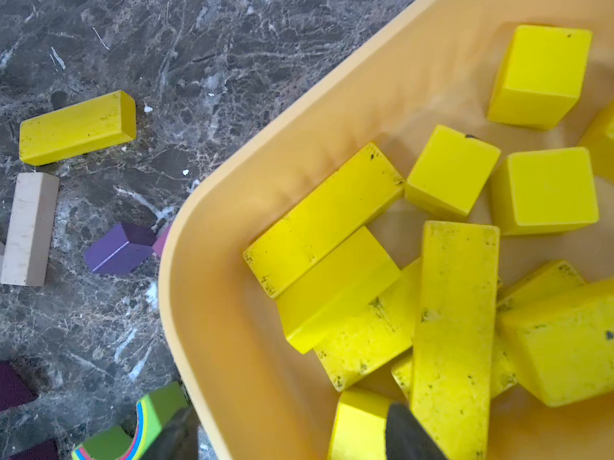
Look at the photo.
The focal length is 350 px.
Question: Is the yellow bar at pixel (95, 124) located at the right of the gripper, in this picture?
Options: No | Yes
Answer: No

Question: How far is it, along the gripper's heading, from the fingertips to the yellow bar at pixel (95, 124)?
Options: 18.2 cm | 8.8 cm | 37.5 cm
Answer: 18.2 cm

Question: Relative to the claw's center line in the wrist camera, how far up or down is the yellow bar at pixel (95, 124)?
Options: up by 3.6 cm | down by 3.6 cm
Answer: up by 3.6 cm

